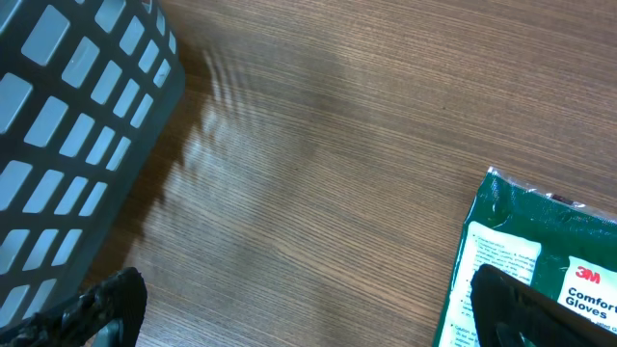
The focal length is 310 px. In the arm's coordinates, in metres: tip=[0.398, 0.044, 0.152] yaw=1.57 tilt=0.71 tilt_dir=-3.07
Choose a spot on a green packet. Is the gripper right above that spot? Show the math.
Green packet: at (534, 234)
Spot straight below the gripper: (321, 266)
Error right in the image ≈ 0.162 m
Error up in the image ≈ 0.025 m
Image right, in the arm's axes = (cos(yaw), sin(yaw)) = (cos(1.57), sin(1.57)) = (0.001, 1.000)
Image up, in the arm's axes = (-sin(yaw), cos(yaw)) = (-1.000, 0.001)
Move = error right × image right + error up × image up = 0.162 × (0.001, 1.000) + 0.025 × (-1.000, 0.001) = (-0.025, 0.162) m
New position = tip + move = (0.398, 0.044) + (-0.025, 0.162) = (0.373, 0.206) m
Distance to move = √((-0.025)² + 0.162²) = 0.164 m
Lined up (within 0.02 m)? 0.164 ≥ 0.02, so no
